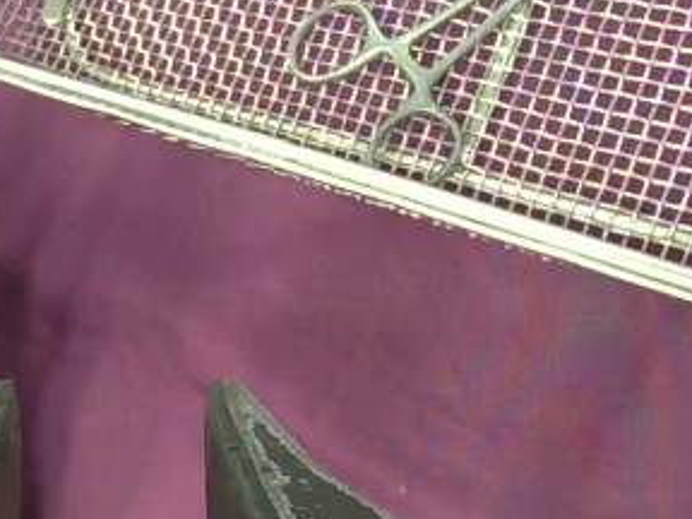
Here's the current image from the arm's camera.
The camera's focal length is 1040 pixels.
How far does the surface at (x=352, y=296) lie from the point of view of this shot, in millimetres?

Roughly 311mm.

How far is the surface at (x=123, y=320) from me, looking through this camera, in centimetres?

Estimated at 33.3cm.

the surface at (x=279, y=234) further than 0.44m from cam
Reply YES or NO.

NO.

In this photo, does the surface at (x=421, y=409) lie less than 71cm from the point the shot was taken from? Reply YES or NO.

YES.

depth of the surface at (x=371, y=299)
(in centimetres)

Roughly 30.9cm.

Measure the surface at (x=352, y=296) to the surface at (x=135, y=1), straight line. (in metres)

Looks like 0.131m.

